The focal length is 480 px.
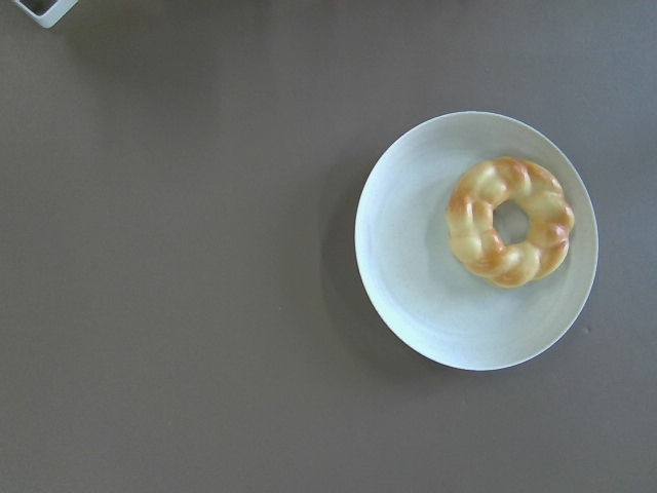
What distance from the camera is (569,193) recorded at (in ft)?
1.307

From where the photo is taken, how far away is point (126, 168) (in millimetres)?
392

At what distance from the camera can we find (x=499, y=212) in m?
0.403

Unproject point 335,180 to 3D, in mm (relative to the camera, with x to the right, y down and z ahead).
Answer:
(5, -59, 406)

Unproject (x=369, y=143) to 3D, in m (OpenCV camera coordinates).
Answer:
(0.035, -0.092, 0.413)

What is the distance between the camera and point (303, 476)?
370mm

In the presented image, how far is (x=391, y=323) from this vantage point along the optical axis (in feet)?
1.231

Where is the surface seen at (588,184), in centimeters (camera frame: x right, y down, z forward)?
(23.1, -5.8, 42.5)

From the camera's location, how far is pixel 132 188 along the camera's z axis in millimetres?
390

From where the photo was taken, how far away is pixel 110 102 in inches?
15.65

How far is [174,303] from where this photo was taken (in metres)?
0.380

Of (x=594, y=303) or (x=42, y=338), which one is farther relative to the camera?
(x=594, y=303)

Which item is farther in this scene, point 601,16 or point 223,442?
point 601,16

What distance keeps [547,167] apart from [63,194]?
39.9cm

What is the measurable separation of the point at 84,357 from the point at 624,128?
0.504 meters

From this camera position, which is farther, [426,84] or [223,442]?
[426,84]

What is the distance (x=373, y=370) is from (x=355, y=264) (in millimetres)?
87

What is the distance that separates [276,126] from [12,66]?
22.2 centimetres

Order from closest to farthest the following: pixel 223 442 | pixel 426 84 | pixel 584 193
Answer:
pixel 223 442 → pixel 584 193 → pixel 426 84

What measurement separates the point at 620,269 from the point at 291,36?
0.353m

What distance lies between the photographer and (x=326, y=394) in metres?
0.380

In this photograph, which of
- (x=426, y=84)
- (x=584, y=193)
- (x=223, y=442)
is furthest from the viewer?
(x=426, y=84)

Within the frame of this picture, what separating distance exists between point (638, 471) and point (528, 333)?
0.496ft
